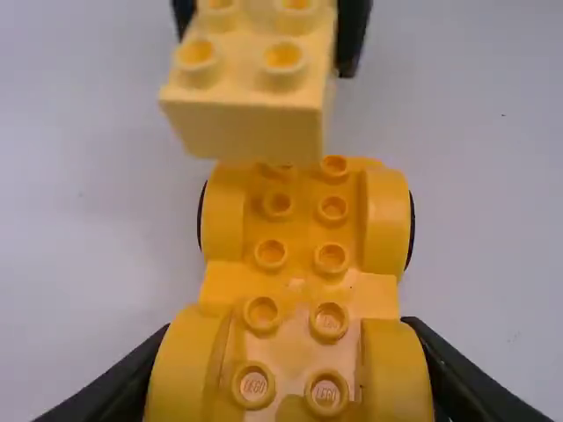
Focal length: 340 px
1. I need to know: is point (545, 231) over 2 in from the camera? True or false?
true
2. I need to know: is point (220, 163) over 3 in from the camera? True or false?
true
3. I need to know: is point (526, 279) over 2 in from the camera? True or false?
true
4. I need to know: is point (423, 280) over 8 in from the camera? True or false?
false
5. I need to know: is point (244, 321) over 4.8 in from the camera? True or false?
false
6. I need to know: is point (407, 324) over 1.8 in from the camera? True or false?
true
